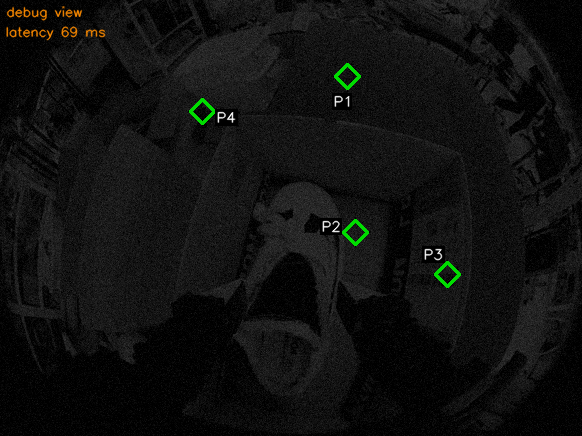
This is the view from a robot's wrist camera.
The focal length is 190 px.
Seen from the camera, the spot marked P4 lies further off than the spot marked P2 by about 86.1 cm.
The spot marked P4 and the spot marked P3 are 147.6 cm apart.
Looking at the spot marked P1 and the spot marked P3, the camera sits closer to the spot marked P3.
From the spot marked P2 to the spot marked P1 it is 36.2 cm.
